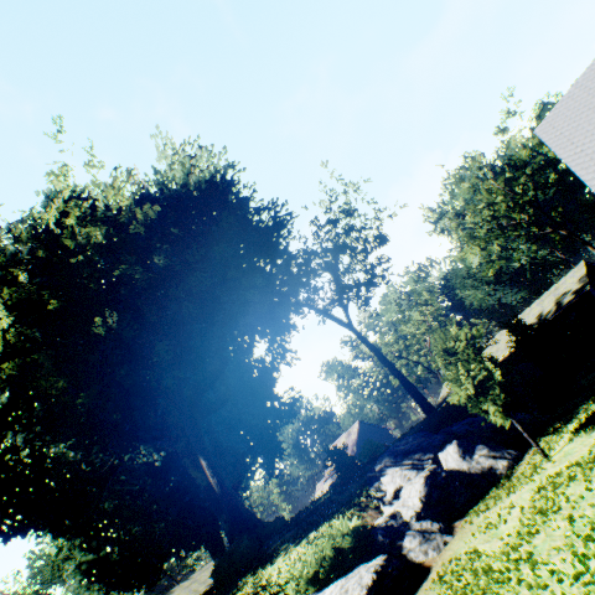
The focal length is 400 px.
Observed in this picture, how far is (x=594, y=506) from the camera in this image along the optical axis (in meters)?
7.38

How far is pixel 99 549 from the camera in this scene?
3721 cm

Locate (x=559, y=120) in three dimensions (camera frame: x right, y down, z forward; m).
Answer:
(8.11, -5.47, 11.94)

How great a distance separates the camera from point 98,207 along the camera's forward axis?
27.2m

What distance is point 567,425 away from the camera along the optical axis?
14.1m

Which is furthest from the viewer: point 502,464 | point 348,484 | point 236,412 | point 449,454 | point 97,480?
point 236,412

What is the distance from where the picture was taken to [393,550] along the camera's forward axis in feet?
39.4

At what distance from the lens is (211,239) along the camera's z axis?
2745cm

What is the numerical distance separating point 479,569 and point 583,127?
37.6ft

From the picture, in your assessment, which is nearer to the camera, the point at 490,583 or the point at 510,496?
the point at 490,583

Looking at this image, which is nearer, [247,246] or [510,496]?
[510,496]

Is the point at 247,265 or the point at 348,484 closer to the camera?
the point at 348,484

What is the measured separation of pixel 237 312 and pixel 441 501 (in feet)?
70.5

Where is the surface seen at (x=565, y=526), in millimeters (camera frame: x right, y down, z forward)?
(5112, 4354, 7475)

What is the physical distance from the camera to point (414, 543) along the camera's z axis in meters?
11.9

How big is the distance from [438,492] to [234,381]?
23657mm

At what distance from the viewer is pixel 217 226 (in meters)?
28.4

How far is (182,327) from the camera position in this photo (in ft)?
84.5

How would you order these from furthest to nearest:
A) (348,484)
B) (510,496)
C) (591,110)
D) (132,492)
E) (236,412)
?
(132,492) > (236,412) > (348,484) > (510,496) > (591,110)

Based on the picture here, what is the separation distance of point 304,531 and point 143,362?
1302 centimetres

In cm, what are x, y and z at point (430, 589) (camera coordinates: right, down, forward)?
(319, 698, 951)

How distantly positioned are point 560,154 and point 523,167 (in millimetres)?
41236

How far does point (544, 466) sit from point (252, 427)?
32.9m
